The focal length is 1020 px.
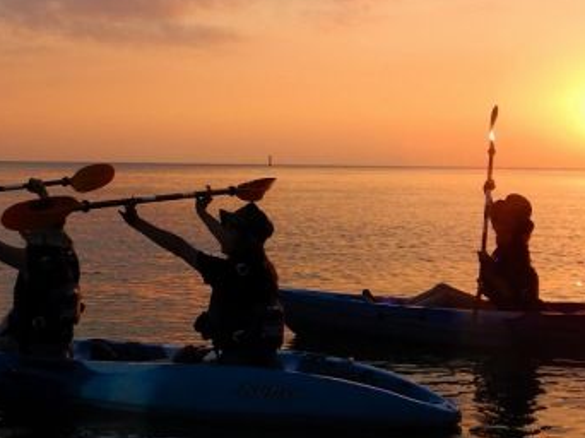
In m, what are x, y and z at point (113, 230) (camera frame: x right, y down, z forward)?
(-8.74, 0.52, 49.96)

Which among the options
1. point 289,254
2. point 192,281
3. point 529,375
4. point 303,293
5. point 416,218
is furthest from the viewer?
point 416,218

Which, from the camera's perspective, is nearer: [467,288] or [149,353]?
[149,353]

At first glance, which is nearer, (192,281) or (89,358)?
(89,358)

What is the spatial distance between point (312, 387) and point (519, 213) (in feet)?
21.4

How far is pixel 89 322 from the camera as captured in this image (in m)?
21.6

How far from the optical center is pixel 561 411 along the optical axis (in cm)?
1357

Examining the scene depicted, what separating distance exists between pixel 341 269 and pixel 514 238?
16.7 m

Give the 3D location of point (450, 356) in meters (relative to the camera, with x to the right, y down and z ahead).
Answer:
(2.64, 2.29, 17.23)

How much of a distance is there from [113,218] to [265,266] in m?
49.9

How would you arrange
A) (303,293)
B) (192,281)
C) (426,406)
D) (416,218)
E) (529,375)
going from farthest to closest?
1. (416,218)
2. (192,281)
3. (303,293)
4. (529,375)
5. (426,406)

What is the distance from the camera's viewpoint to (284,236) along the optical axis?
48068 millimetres

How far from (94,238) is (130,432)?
33.0m

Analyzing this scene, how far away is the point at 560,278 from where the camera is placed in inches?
1296

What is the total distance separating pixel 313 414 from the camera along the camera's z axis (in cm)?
1201

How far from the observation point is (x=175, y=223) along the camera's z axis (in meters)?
59.2

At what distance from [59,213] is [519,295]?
879cm

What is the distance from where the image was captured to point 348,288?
28.7 meters

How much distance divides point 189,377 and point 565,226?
175ft

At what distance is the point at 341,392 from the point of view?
12.0m

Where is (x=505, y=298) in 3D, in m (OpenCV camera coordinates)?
(3.71, 1.37, 17.87)

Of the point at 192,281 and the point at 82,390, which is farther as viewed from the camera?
the point at 192,281

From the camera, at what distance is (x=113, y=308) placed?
77.7 feet
